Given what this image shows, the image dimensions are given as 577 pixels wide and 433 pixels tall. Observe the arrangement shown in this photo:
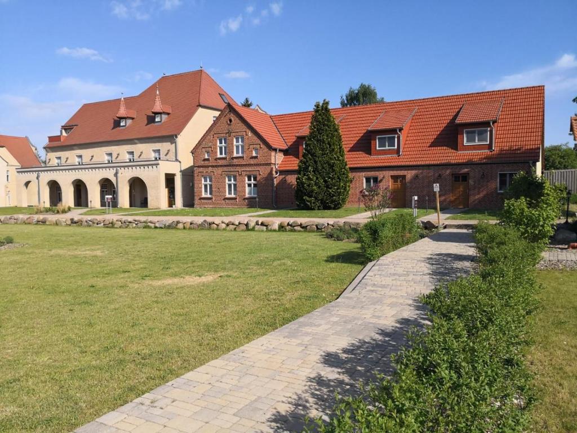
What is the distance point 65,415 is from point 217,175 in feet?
116

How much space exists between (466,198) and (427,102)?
9.08 metres

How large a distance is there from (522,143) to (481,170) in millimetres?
3143

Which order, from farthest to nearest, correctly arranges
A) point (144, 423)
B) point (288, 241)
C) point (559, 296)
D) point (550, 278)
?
1. point (288, 241)
2. point (550, 278)
3. point (559, 296)
4. point (144, 423)

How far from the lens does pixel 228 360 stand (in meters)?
5.41

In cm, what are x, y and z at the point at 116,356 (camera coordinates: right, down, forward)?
(-223, 182, 591)

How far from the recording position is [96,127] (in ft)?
163

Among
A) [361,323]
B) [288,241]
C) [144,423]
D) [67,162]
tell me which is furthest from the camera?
[67,162]

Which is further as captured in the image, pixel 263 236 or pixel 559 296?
pixel 263 236

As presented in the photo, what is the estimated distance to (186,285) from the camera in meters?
10.2

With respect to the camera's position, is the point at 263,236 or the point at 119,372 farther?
the point at 263,236

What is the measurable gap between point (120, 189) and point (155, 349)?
3898 cm

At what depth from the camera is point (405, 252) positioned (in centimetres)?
1270

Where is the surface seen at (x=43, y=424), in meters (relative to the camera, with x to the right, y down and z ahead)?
(-2.28, 1.93, 4.21)

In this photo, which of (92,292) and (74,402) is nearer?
(74,402)

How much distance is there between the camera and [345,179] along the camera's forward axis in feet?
103

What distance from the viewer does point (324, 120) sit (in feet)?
103

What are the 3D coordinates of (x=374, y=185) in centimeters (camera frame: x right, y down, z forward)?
(608, -220, 3192)

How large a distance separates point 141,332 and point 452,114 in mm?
31224

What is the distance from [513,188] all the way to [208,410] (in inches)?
487

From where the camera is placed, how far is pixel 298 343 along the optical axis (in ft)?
19.2

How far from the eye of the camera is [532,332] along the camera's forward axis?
6348mm

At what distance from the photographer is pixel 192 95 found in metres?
44.7
